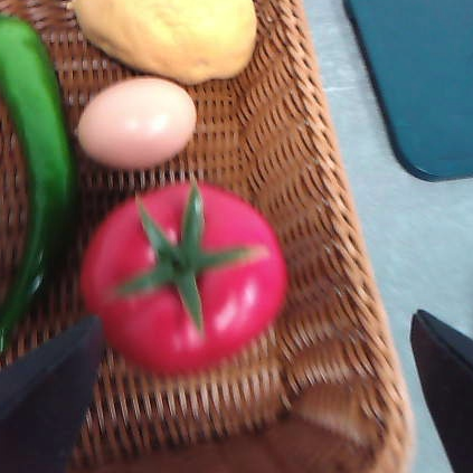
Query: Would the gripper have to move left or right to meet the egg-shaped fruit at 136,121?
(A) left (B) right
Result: A
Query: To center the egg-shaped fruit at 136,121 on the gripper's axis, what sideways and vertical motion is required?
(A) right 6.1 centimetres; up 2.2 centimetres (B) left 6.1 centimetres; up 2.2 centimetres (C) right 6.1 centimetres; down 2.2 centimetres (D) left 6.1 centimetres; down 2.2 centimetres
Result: B
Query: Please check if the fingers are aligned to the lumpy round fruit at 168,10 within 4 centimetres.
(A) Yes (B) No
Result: B
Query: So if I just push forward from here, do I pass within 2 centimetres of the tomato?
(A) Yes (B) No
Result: B
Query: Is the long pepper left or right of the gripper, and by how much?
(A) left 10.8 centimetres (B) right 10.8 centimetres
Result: A
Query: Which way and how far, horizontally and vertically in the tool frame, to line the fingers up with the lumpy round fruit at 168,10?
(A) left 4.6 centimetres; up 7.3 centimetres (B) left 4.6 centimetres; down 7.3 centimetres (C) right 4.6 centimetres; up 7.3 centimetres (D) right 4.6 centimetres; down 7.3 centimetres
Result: A
